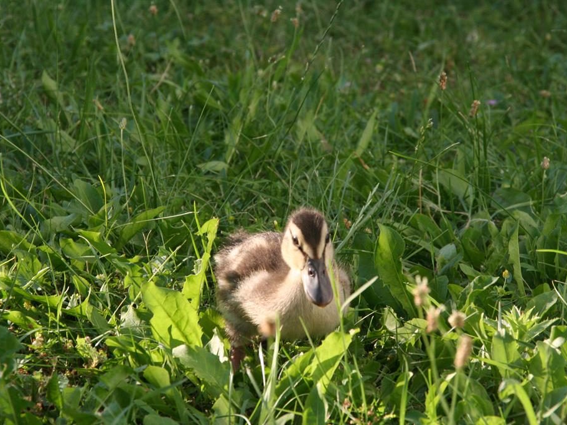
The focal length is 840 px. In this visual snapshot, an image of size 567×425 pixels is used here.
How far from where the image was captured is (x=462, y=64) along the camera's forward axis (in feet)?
18.8

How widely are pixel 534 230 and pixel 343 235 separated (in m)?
0.81

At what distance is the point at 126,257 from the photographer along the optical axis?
3.28m

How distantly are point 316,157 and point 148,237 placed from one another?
101 cm

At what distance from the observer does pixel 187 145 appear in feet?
13.6

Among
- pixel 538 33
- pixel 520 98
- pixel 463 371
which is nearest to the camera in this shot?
pixel 463 371

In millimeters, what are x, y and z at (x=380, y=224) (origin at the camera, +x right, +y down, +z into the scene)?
(341, 44, 2960)

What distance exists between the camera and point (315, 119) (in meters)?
4.53

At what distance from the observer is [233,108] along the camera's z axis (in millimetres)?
4320

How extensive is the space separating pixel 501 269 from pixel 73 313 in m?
1.67

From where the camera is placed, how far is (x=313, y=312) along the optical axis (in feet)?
9.29

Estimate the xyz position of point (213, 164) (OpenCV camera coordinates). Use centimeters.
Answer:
(-33, -23, 398)

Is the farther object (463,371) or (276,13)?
(276,13)

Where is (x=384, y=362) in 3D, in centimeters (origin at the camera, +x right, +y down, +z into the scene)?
(34, 51, 284)

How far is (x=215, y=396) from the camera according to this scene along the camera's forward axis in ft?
8.29

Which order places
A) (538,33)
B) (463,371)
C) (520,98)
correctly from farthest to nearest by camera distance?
1. (538,33)
2. (520,98)
3. (463,371)

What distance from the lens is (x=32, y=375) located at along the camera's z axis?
2.55 meters

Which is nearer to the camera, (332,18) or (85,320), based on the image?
(85,320)

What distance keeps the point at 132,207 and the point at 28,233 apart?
549mm

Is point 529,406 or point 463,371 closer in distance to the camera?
point 529,406

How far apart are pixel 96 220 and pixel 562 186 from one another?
6.98 ft

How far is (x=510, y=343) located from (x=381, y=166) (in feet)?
5.83

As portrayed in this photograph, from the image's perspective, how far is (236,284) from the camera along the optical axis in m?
3.05
